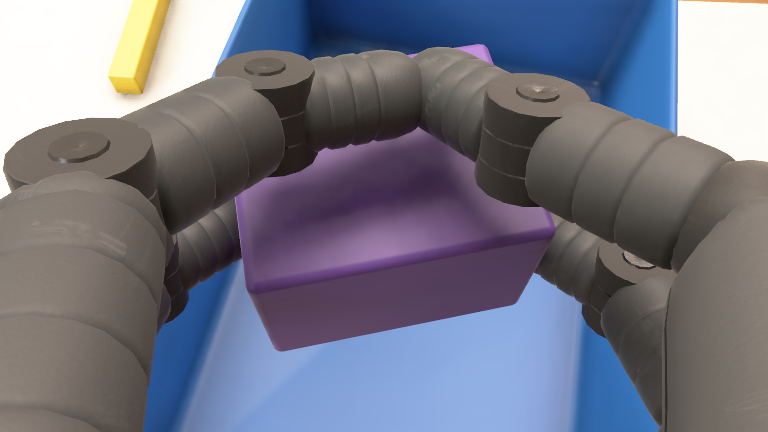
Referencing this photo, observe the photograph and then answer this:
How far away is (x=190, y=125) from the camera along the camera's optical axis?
89 millimetres

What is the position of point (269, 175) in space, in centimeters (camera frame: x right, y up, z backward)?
(-1.9, 0.7, -10.6)

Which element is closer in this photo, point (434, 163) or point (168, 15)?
point (434, 163)

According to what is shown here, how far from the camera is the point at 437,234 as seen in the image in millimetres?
120

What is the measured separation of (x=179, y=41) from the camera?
0.541 m

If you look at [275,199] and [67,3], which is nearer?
[275,199]

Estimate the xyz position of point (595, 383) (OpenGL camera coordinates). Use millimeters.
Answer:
(125, -99, -376)

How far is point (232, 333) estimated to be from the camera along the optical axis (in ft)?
1.362

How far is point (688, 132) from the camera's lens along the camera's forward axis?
507mm

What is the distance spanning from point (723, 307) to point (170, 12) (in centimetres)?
57.2

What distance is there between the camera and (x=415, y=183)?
0.412 feet

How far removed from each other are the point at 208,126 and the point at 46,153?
0.82 inches

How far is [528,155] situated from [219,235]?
0.068m

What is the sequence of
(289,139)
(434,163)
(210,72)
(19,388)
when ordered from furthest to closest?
1. (210,72)
2. (434,163)
3. (289,139)
4. (19,388)

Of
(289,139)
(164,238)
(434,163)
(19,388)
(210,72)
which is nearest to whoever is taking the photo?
(19,388)

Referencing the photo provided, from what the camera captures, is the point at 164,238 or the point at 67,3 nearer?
the point at 164,238

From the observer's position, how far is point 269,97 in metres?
0.098

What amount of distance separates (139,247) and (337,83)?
0.046 meters

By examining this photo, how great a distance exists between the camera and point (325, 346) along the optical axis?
41.2 centimetres

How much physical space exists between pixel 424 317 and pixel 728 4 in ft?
1.847

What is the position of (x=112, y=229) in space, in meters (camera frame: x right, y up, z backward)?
(-0.029, -0.001, -0.069)

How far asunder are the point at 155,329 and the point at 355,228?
0.183ft

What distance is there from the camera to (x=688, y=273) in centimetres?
7.0
